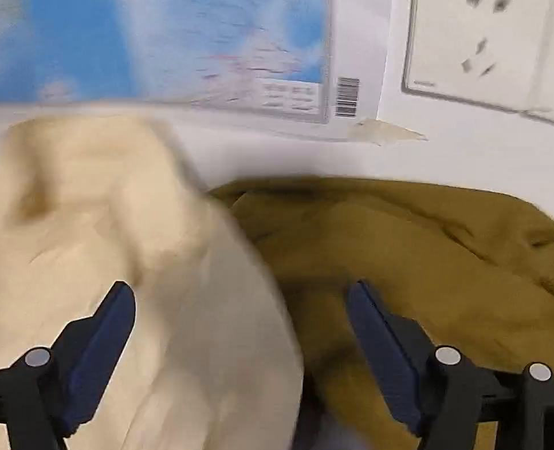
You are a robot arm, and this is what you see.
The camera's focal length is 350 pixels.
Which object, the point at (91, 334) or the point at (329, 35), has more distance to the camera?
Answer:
the point at (329, 35)
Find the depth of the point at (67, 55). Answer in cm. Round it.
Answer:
22 centimeters
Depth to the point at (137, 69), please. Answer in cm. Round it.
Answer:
23 centimeters
